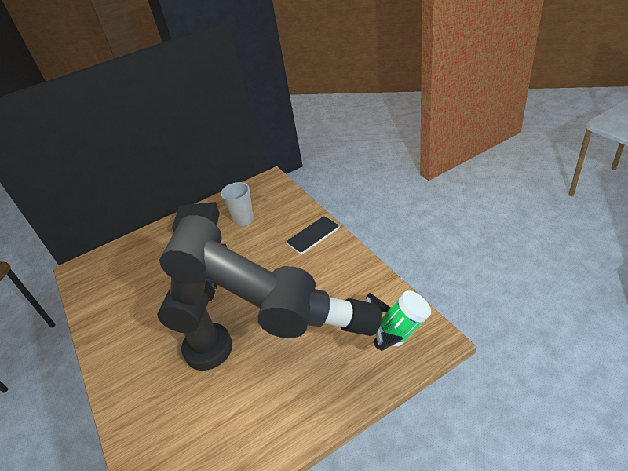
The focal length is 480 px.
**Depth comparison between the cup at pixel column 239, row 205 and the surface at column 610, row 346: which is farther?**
the surface at column 610, row 346

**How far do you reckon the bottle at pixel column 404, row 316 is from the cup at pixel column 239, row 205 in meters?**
0.69 meters

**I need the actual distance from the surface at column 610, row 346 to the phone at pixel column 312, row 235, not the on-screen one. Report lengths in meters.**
1.48 meters

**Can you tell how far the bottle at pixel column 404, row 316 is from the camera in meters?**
0.93 meters

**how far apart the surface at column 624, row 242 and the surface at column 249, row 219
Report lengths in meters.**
2.02 meters

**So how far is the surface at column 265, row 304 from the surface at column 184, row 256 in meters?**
0.17 meters

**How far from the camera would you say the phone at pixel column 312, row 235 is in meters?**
1.41 meters

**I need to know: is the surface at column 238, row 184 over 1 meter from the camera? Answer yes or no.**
yes

